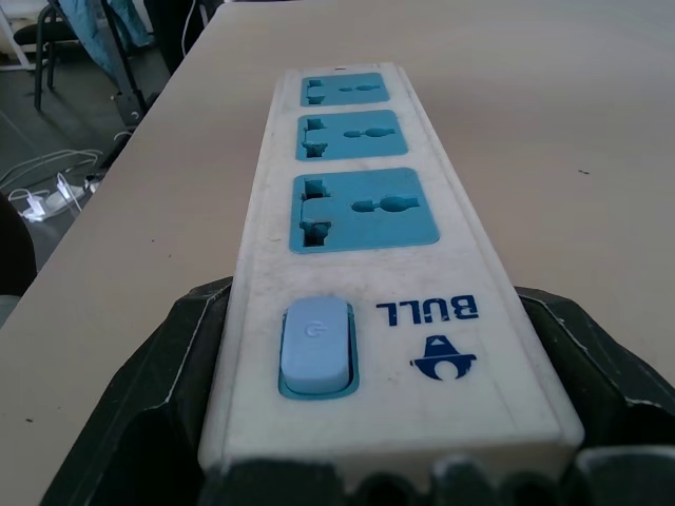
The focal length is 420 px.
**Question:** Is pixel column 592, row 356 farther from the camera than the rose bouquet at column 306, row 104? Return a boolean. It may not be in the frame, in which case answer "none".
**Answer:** none

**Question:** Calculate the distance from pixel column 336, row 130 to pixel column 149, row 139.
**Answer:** 154mm.

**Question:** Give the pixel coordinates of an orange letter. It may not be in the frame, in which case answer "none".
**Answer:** none

